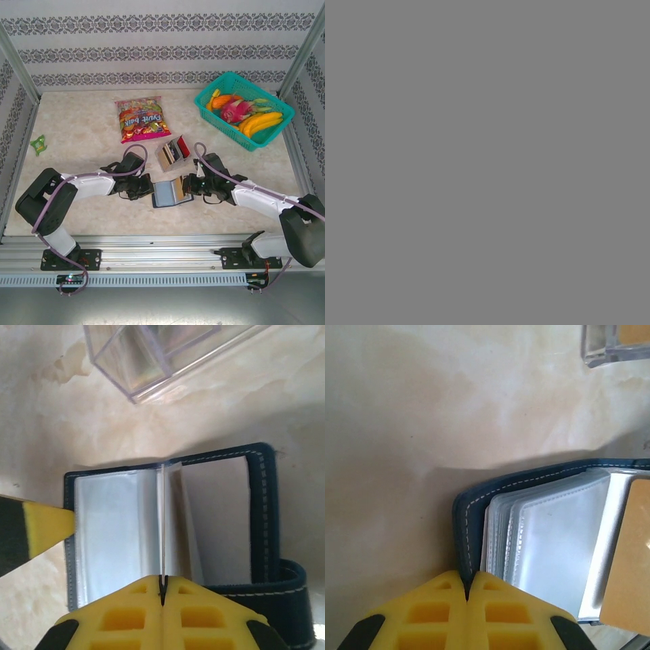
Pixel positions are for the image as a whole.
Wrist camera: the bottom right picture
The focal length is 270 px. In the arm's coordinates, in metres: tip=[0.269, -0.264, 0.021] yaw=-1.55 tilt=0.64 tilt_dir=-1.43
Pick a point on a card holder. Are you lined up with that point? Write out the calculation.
Card holder: at (468, 502)
Where the gripper would land if lowered vertically: (455, 574)
Offset right in the image ≈ 0.001 m
Offset up in the image ≈ 0.032 m
Image right, in the arm's axes = (cos(yaw), sin(yaw)) = (cos(-1.55), sin(-1.55)) = (0.021, -1.000)
Image up, in the arm's axes = (-sin(yaw), cos(yaw)) = (1.000, 0.021)
Move = offset right × image right + offset up × image up = 0.001 × (0.021, -1.000) + 0.032 × (1.000, 0.021) = (0.032, 0.000) m
Target = tip + move = (0.269, -0.264) + (0.032, 0.000) = (0.301, -0.264) m
Distance to move = √(0.032² + 0.000²) = 0.032 m
Lined up (within 0.02 m)? 0.032 ≥ 0.02, so no
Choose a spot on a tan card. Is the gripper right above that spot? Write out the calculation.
Tan card: at (647, 552)
Where the gripper would land if lowered vertically: (455, 574)
Offset right in the image ≈ 0.085 m
Offset up in the image ≈ -0.006 m (measured parallel to the ground, though from here the point appears above the landing spot)
Image right, in the arm's axes = (cos(yaw), sin(yaw)) = (cos(-1.55), sin(-1.55)) = (0.021, -1.000)
Image up, in the arm's axes = (-sin(yaw), cos(yaw)) = (1.000, 0.021)
Move = offset right × image right + offset up × image up = 0.085 × (0.021, -1.000) + (-0.006) × (1.000, 0.021) = (-0.004, -0.085) m
Target = tip + move = (0.269, -0.264) + (-0.004, -0.085) = (0.265, -0.349) m
Distance to move = √((-0.004)² + (-0.085)²) = 0.085 m
Lined up (within 0.02 m)? 0.085 ≥ 0.02, so no
